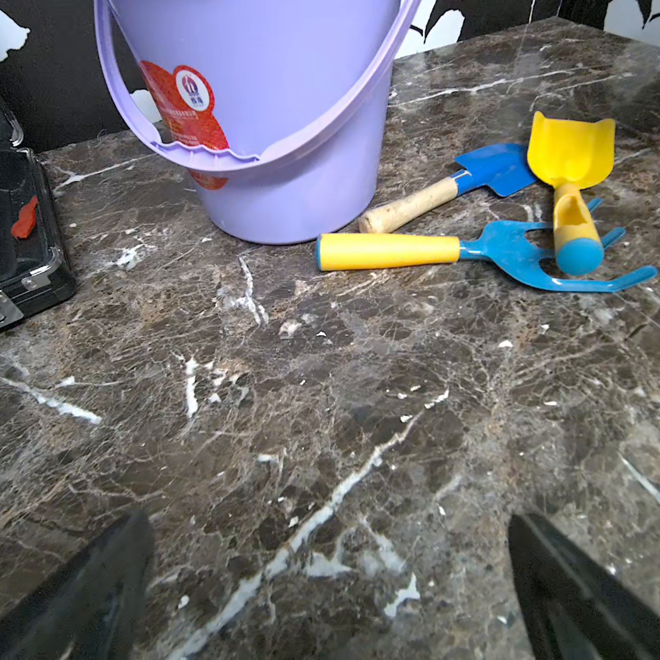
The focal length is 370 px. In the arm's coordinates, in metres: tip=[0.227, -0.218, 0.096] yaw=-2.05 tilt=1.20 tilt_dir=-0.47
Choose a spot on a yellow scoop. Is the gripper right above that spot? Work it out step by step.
Yellow scoop: at (573, 147)
Going straight down, the gripper lands at: (337, 588)
Gap right in the picture ≈ 0.215 m
Gap up in the picture ≈ 0.295 m
Picture right, in the arm's axes = (cos(yaw), sin(yaw)) = (cos(-2.05), sin(-2.05)) = (-0.461, -0.887)
Picture up, in the arm's axes = (-sin(yaw), cos(yaw)) = (0.887, -0.461)
Move = gap right × picture right + gap up × picture up = 0.215 × (-0.461, -0.887) + 0.295 × (0.887, -0.461) = (0.163, -0.327) m
Goal = tip + move = (0.227, -0.218) + (0.163, -0.327) = (0.390, -0.545) m
Length of the move = √(0.163² + (-0.327)²) = 0.365 m
Lined up (within 0.02 m)? 0.365 ≥ 0.02, so no
